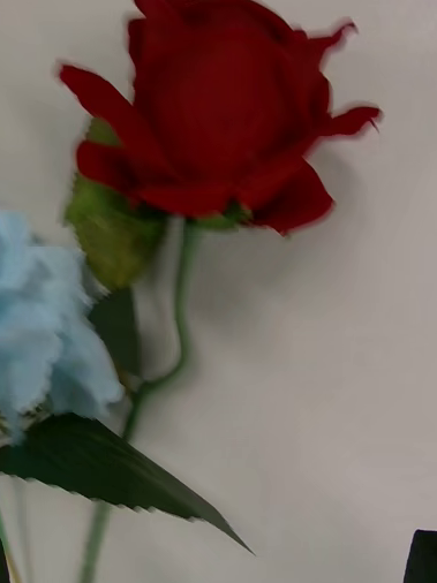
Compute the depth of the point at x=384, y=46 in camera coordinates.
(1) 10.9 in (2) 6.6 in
2
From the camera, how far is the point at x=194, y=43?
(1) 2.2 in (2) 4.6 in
2
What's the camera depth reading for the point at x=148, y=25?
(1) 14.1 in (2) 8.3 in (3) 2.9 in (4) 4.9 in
4
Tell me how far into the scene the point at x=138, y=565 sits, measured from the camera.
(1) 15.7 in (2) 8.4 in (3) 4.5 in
2
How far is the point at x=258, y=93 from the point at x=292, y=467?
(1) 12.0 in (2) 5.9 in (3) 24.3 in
2
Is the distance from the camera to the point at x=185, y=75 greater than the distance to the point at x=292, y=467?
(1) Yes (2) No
2
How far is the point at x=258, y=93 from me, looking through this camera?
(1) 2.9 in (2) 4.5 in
2
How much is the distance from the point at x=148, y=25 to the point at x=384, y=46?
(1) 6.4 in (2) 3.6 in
2
